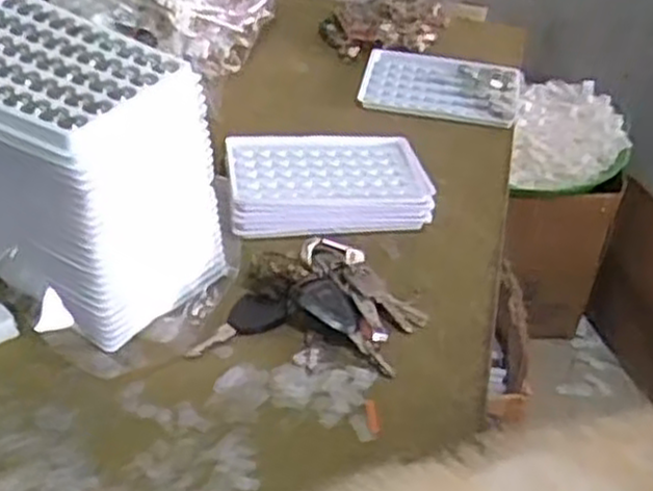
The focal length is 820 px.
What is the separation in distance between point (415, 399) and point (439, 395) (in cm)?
1.3

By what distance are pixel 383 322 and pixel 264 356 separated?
2.75 inches

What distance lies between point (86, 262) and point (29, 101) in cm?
8.0

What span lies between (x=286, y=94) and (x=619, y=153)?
781mm

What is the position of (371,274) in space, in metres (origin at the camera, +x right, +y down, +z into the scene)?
(0.027, 0.017, 0.486)

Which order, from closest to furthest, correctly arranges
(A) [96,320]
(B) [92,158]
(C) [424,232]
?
(B) [92,158] → (A) [96,320] → (C) [424,232]

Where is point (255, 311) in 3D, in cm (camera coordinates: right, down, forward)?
(-4.2, 3.9, 47.7)

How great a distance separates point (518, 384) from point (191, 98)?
2.268ft

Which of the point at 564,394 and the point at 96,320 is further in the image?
the point at 564,394

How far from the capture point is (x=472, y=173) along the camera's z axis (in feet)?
1.97

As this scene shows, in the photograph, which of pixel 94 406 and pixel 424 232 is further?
pixel 424 232

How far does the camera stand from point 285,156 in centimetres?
57.0

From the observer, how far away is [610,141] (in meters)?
1.34

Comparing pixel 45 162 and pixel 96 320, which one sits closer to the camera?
pixel 45 162

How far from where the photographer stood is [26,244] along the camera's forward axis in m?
0.43

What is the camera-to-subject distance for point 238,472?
0.38 m

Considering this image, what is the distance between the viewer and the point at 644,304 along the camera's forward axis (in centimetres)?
137.0

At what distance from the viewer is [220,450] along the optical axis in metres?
0.39

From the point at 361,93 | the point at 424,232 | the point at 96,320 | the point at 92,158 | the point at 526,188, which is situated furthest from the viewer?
the point at 526,188

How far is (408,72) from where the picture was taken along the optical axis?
0.72 metres

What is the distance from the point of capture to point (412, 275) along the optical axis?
505 mm

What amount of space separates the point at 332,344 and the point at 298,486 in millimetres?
98

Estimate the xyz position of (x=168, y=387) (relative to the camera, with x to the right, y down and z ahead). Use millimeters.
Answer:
(-82, 74, 423)
